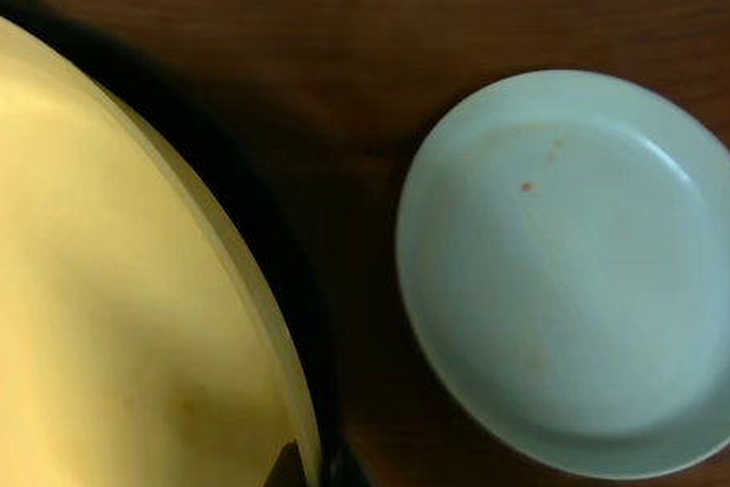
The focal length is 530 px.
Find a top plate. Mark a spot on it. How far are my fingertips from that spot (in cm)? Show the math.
Where the fingertips would meet: pixel (302, 483), depth ≈ 9.5 cm
Top plate: pixel (594, 273), depth ≈ 25.2 cm
Forward = object depth - fingertip depth = 25.2 - 9.5 = 15.7 cm
Right of the fingertips ≈ 14.0 cm
Down from the fingertips ≈ -4.3 cm
Distance = √(forward² + right² + down²) = √(15.7² + 14.0² + (-4.3)²) = 21.5 cm
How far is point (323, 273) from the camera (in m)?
0.24
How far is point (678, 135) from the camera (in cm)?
25.8
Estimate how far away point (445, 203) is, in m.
0.25
